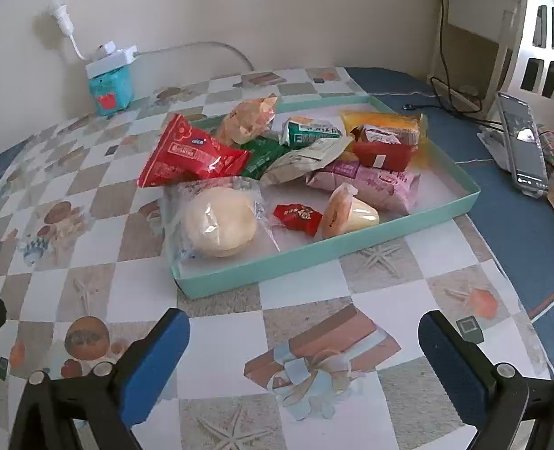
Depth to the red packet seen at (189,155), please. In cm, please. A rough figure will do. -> 22
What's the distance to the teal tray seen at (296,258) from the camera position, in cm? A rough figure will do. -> 20
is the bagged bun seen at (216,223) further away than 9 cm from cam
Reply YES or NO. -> YES.
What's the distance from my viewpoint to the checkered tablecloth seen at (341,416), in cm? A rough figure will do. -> 14
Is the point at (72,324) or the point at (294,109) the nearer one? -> point at (72,324)
